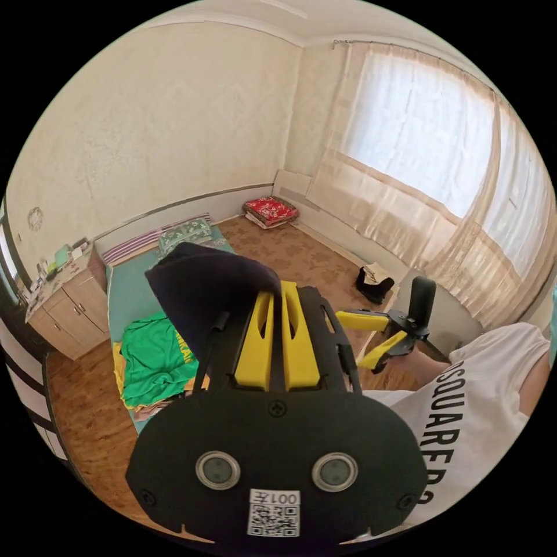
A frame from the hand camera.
Input: I'd like the distance from the camera to the surface at (355,145). Use metres. Leave out the unit.
Output: 1.50
Input: what is distance of the surface at (401,239) to the camera
Use metres. Leave out the unit.
Output: 1.62
Input: How far is the surface at (366,242) from where the picture was taken (metres)? Leave out the unit.
Output: 2.01
Input: Can you tell how far the surface at (180,210) is from the camera (metres)? Leave out the unit.
Output: 1.96
Input: In this picture, how far from the camera is the surface at (400,237) (metres)? Leave out the unit.
Output: 1.63
